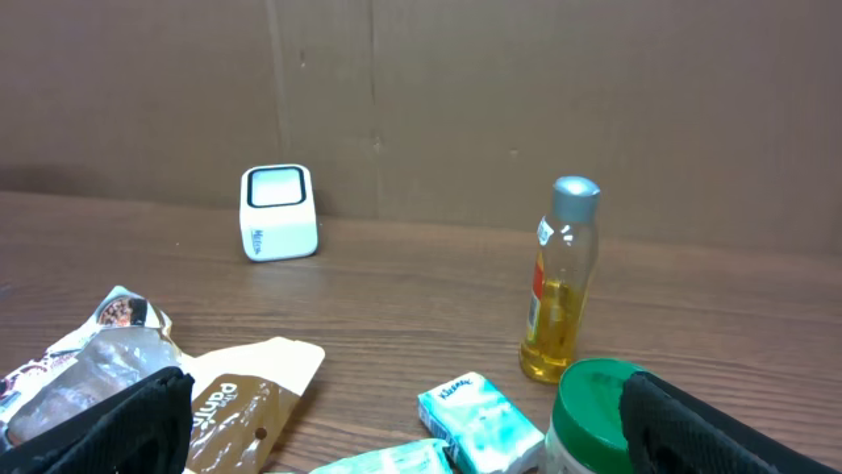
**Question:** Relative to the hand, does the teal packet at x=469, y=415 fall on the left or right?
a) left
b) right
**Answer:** b

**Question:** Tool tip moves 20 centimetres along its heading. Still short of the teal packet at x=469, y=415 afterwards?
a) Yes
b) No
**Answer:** b

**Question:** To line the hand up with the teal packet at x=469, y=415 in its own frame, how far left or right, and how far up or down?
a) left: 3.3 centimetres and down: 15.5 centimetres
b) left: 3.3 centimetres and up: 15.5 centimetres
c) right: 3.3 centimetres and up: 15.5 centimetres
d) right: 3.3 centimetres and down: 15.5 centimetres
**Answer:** d

